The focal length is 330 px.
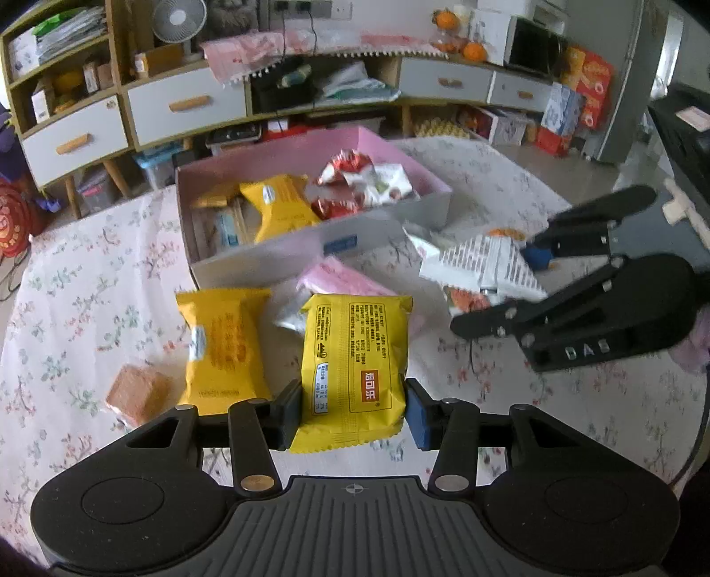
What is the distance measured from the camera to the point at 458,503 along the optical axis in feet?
0.176

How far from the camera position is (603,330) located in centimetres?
10.6

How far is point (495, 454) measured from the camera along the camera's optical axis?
18.5 centimetres

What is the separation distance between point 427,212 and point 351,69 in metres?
0.986

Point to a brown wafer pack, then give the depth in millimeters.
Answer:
(138,393), 183 millimeters

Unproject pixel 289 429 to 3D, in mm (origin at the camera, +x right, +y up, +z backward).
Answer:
(-23, -42, -105)

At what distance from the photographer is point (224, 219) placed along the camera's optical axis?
290mm

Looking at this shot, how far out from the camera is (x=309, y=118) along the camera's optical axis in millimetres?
993

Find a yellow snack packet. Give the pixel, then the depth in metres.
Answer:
[355, 364], 0.139 metres

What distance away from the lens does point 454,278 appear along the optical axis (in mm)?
182

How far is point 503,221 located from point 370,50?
92.1cm

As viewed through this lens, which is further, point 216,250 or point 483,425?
point 216,250

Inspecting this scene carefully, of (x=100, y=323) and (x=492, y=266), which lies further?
(x=100, y=323)

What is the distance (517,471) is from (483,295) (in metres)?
0.139

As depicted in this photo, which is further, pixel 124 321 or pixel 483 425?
pixel 124 321

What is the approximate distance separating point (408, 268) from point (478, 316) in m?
0.126

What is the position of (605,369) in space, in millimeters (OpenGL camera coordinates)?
(220, -56, -228)

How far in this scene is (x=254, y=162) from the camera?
0.372 meters

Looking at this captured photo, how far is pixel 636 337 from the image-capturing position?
0.098 metres
